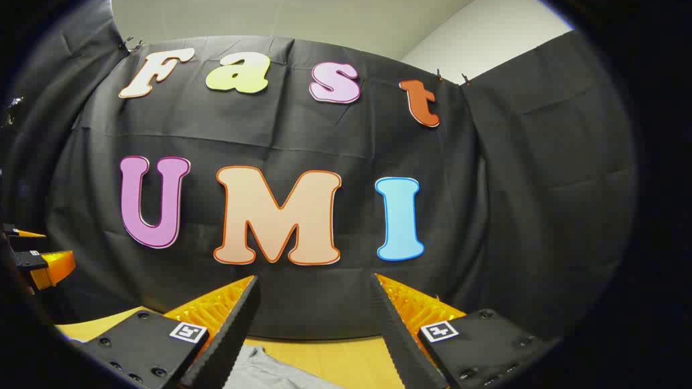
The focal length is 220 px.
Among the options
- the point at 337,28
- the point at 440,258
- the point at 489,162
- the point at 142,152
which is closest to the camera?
the point at 142,152

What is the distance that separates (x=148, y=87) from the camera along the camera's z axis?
393mm

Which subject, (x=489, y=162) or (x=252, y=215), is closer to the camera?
(x=252, y=215)

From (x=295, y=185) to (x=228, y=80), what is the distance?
49.9 cm

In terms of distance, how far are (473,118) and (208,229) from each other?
4.469 ft

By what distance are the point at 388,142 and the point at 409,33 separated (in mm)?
2564

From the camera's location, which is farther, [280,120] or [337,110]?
[337,110]

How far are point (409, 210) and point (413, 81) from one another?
0.769 m

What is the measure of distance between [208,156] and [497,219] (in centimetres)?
111.8

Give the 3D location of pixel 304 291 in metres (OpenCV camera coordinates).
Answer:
(-0.110, 0.316, 0.554)

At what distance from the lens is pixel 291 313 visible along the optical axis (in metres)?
0.530

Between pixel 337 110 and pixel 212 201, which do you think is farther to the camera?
pixel 337 110

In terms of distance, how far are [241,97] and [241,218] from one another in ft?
1.494

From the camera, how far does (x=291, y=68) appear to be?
71.3 cm

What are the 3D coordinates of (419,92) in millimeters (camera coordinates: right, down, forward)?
(390, -569, 930)

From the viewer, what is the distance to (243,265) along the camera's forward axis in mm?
524

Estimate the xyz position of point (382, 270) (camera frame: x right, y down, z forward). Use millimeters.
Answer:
(118, 262, 618)

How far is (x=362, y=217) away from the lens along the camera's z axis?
65.3 cm

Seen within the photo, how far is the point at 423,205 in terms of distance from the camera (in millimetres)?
731

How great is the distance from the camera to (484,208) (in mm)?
820

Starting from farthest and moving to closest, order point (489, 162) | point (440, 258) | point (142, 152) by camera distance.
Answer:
point (489, 162) → point (440, 258) → point (142, 152)

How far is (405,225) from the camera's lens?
67.5 centimetres

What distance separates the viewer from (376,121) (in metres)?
0.774
